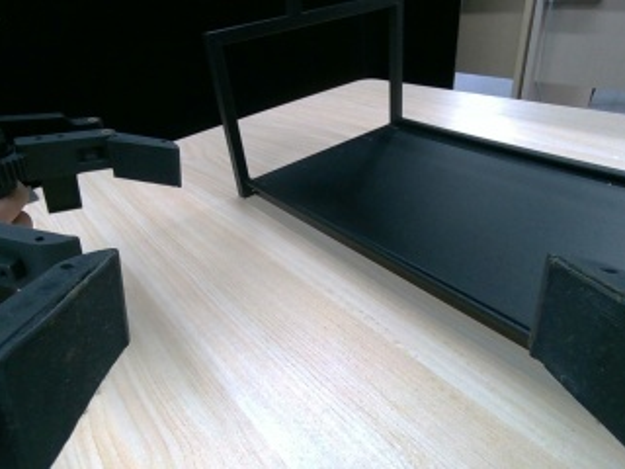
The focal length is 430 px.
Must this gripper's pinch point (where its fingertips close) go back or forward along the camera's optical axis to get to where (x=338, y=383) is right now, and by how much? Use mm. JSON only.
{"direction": "forward", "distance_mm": 104}

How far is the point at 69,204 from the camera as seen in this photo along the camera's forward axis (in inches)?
9.42

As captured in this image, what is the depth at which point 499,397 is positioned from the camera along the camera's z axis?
202mm

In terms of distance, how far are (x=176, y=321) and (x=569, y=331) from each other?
0.228 meters

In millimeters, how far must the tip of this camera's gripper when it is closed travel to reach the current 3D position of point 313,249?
203

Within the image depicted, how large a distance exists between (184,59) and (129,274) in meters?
1.000

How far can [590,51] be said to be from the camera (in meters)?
1.405

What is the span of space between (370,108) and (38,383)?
0.549 meters

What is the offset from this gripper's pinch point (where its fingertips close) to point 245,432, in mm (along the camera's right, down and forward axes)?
(-34, 87, 85)

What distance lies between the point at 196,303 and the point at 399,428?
0.149 metres

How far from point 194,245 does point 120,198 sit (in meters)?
0.141

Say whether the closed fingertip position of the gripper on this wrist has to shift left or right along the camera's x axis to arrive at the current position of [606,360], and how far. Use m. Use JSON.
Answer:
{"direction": "right", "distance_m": 0.051}

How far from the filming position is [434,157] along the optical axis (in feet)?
1.354

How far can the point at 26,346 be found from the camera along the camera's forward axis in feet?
0.193

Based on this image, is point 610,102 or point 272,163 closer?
point 272,163

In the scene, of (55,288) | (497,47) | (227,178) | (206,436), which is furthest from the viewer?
(497,47)

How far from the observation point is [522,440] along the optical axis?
7.20 inches

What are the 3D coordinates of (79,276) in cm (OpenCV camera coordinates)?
(-4.3, 0.8, 7.6)

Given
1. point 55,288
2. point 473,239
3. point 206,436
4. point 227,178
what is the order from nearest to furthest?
point 55,288 < point 206,436 < point 473,239 < point 227,178

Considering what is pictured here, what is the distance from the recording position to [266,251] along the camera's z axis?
1.046ft

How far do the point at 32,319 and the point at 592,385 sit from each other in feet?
0.323

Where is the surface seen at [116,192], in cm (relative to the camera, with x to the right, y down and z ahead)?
(-20.6, -4.4, 43.3)

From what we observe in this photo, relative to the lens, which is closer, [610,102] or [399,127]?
[399,127]

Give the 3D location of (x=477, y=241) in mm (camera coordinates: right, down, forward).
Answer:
(112, 5, 297)

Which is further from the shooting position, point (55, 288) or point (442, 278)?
point (442, 278)

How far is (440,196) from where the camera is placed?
1.152 feet

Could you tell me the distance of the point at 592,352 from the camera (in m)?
0.081
